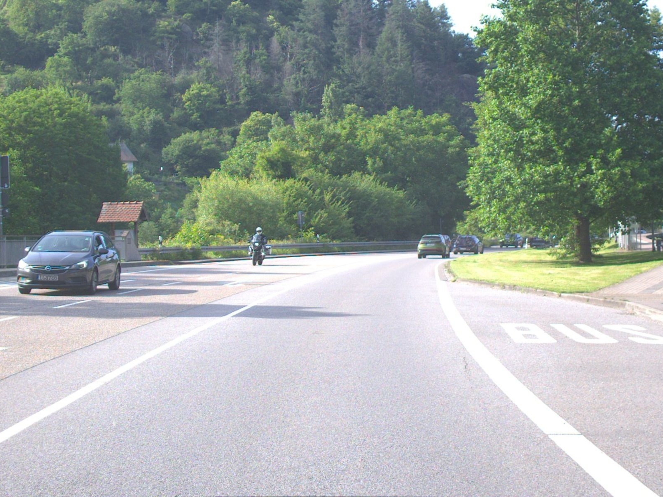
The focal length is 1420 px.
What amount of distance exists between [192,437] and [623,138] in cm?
5302

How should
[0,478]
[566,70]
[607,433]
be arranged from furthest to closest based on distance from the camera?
[566,70]
[607,433]
[0,478]

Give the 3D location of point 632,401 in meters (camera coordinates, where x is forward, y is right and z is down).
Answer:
(13.00, 2.75, 1.39)

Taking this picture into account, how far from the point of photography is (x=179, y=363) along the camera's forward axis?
1637 centimetres

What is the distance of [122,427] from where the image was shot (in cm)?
1107

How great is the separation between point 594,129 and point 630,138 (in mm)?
2374

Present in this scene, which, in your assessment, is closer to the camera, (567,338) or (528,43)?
(567,338)

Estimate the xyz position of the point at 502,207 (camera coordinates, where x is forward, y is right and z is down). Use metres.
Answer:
(63.77, 7.67, -1.84)

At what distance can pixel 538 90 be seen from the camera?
212 feet

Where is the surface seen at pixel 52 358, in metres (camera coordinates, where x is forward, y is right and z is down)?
(16.78, -3.31, 1.30)

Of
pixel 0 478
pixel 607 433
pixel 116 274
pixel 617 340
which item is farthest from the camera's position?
pixel 116 274

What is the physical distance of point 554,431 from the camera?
11.1 metres

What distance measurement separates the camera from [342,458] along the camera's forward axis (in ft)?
31.8

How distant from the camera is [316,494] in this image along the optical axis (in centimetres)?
842

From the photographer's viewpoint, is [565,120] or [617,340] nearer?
[617,340]

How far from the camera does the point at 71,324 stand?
75.3ft

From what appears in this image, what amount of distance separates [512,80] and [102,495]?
57.8 m

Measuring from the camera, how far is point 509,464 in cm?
942

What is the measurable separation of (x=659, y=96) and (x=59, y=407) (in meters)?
53.0

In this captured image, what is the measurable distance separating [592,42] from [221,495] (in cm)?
5843

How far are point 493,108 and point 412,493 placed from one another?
65851 mm

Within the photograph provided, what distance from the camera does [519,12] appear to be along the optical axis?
64.2 m
